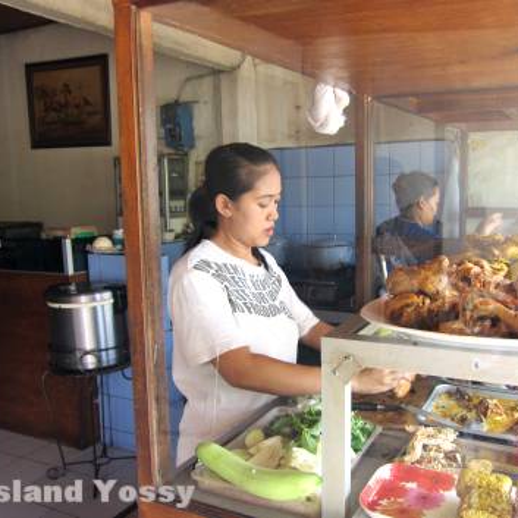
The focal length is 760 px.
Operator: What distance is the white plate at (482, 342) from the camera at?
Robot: 1.11 meters.
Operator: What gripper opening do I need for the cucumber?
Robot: Close to 0.05 meters.
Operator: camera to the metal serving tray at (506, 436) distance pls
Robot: The camera is 1.51 meters from the metal serving tray at (506, 436).
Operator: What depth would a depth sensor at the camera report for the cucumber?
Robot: The camera is 1.35 meters from the cucumber.
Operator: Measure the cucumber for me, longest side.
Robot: Around 0.22 meters long.
